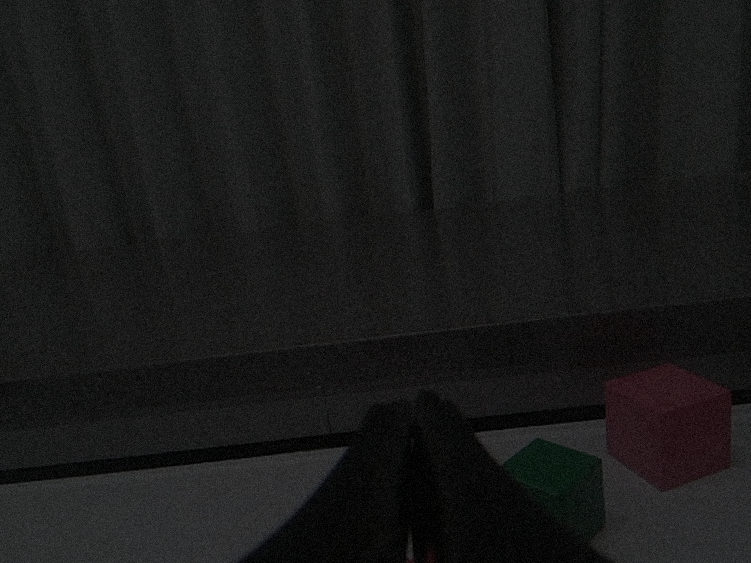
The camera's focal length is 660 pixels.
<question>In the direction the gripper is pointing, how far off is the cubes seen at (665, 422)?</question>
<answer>It's 28.6 cm.</answer>
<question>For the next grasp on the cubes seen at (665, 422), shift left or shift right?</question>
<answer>Right, I think.</answer>
